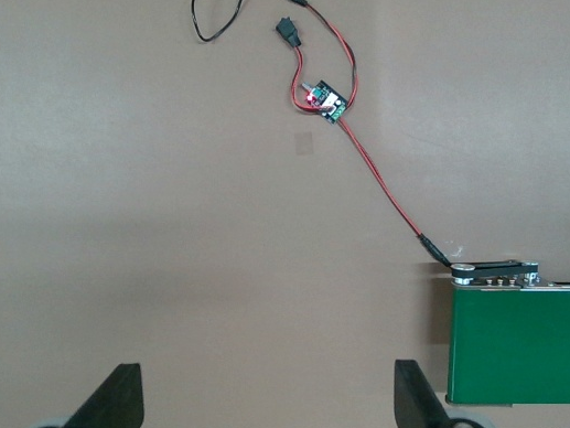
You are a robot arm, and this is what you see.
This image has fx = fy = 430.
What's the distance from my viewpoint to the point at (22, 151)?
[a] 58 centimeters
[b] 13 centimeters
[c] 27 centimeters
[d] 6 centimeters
[a] 58 centimeters
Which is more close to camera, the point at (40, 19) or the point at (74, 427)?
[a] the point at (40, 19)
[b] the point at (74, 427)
[b] the point at (74, 427)
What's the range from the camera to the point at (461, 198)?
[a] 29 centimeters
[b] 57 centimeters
[b] 57 centimeters
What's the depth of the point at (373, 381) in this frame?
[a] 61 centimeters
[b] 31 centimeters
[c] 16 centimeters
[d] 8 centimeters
[a] 61 centimeters
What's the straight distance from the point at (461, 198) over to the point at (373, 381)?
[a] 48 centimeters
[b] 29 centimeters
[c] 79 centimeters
[b] 29 centimeters
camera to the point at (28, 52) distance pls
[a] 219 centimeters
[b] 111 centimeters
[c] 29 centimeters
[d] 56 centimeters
[d] 56 centimeters
